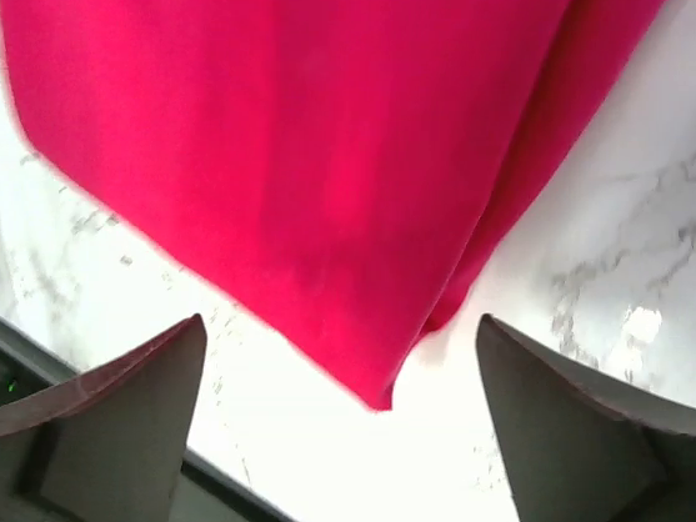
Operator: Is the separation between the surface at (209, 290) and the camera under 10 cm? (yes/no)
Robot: no
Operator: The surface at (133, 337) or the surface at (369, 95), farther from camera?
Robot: the surface at (133, 337)
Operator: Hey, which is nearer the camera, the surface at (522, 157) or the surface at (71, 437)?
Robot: the surface at (71, 437)
